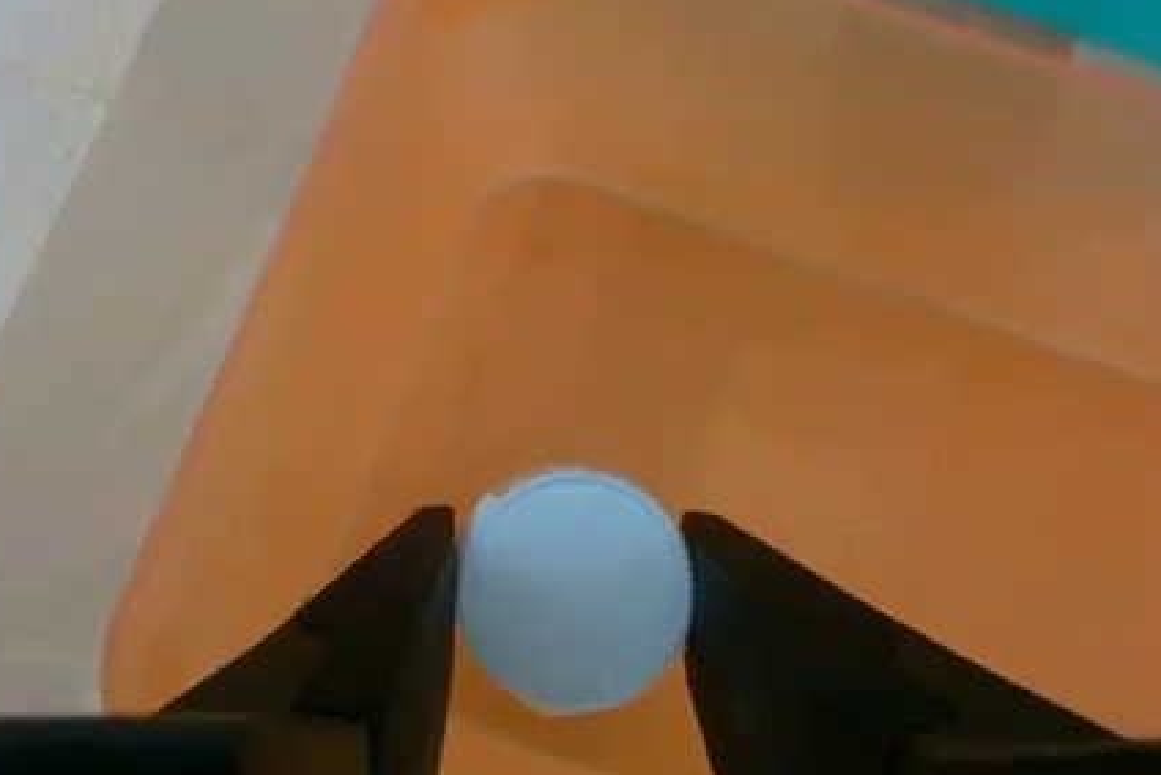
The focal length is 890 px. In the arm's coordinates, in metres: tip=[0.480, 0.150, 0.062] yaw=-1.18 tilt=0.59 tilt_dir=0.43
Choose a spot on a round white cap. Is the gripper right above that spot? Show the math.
Round white cap: pixel (573, 584)
Going straight down, the gripper lands at: (576, 557)
Gap right in the picture: about -0.001 m
Gap up in the picture: about -0.004 m
Picture right, in the arm's axes = (cos(yaw), sin(yaw)) = (cos(-1.18), sin(-1.18)) = (0.381, -0.925)
Picture up, in the arm's axes = (-sin(yaw), cos(yaw)) = (0.925, 0.381)
Move = gap right * picture right + gap up * picture up = -0.001 * (0.381, -0.925) + (-0.004) * (0.925, 0.381) = (-0.004, -0.001) m
Goal = tip + move = (0.480, 0.150) + (-0.004, -0.001) = (0.476, 0.149) m
Length of the move = sqrt((-0.004)^2 + (-0.001)^2) = 0.004 m
Lined up (within 0.02 m)? 0.004 < 0.02, so yes
